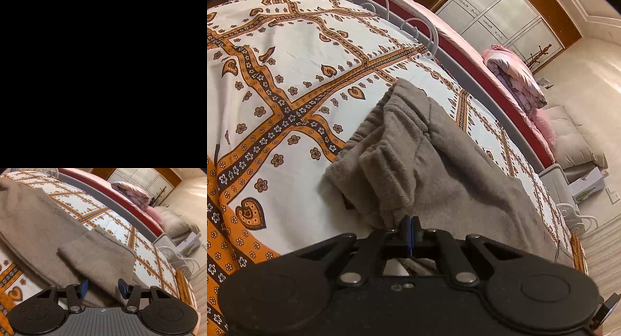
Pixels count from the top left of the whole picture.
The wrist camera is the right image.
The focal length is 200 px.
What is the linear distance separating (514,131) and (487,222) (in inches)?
45.51

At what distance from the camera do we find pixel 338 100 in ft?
0.676

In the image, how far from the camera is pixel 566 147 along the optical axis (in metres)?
1.316

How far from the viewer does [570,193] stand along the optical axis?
1.102 meters

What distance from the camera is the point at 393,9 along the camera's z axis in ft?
2.933

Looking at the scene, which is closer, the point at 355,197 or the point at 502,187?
the point at 355,197

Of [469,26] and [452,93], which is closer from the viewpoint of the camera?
[452,93]

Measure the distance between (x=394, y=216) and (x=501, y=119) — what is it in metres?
1.219

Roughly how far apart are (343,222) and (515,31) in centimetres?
414.9

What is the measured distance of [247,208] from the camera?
0.321ft

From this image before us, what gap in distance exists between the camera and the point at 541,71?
9.551ft

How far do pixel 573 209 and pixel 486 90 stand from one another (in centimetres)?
93.5

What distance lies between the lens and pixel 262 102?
134mm

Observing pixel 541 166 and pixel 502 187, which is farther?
pixel 541 166

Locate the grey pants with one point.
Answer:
[440, 165]

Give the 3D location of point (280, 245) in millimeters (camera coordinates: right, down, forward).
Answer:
(-90, 51, 101)

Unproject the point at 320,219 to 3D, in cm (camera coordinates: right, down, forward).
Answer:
(-6.9, 3.7, 12.9)

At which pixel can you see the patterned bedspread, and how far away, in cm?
(283, 84), 15.9 cm

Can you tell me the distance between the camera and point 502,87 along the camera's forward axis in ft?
3.690
